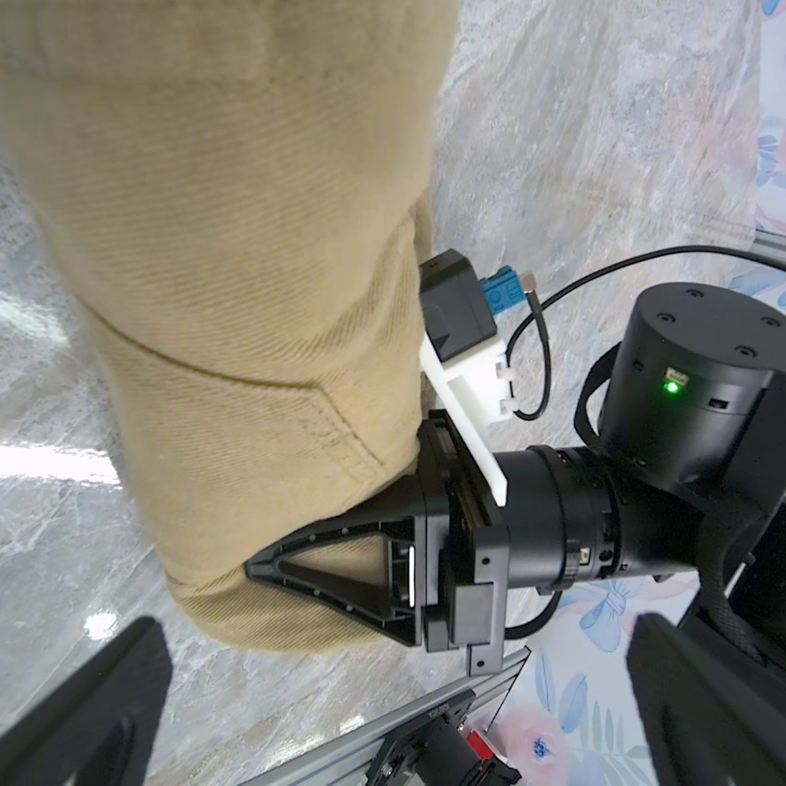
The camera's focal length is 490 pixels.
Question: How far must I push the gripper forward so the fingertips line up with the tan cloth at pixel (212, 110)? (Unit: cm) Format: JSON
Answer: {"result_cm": 2.1}

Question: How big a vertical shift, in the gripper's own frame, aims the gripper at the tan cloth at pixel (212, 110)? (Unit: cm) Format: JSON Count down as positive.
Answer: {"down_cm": -8.5}

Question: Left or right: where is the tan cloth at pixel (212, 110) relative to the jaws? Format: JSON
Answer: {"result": "left"}

